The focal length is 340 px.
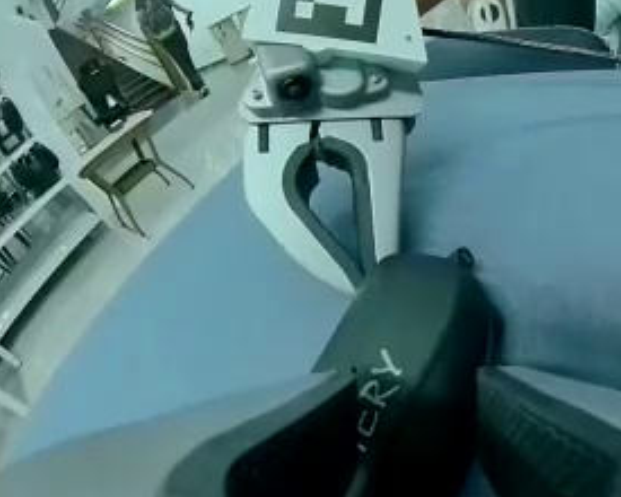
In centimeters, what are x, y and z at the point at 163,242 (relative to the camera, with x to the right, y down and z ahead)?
(-17.3, -0.4, 41.1)

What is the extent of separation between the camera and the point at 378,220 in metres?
0.179

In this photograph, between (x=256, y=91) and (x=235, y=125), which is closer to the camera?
(x=256, y=91)

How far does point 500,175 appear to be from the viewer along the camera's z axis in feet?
0.754

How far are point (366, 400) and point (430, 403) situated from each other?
20 mm

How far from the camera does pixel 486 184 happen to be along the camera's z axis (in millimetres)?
231

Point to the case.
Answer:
[407, 387]

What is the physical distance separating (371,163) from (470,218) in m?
0.092

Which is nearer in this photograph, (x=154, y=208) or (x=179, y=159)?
(x=154, y=208)

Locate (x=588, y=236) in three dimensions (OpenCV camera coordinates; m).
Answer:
(0.163, -0.003, 0.160)

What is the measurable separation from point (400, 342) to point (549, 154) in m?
0.213

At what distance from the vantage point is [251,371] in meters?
0.229

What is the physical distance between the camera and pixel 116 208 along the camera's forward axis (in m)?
2.896

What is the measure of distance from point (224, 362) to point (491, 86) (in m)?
0.370

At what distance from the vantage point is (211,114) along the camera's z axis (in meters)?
4.318

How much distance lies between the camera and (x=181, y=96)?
222.39 inches

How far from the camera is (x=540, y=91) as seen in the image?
0.879ft
